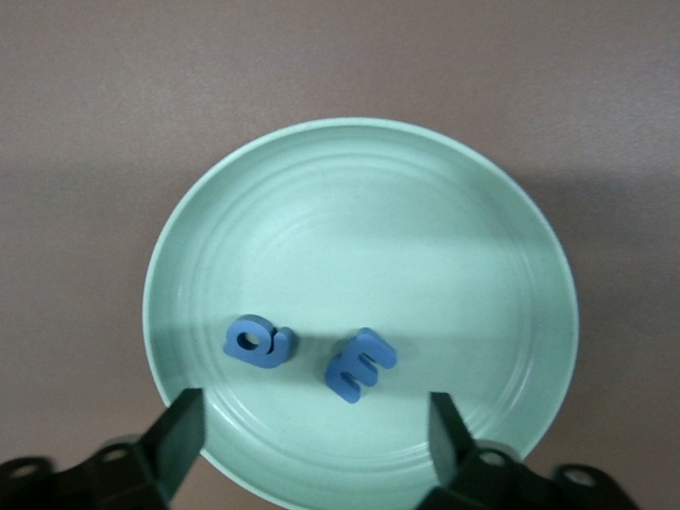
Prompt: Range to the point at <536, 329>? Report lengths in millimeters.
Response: Estimated at 192 mm.

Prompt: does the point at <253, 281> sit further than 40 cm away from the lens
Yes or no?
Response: no

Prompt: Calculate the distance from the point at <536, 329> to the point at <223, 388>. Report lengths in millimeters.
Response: Straight line: 162 mm.

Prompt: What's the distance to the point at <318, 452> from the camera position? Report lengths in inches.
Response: Estimated at 9.0 in.

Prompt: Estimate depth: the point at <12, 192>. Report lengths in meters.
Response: About 0.213 m.

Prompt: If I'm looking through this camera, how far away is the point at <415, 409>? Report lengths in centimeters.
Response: Estimated at 21.8 cm.

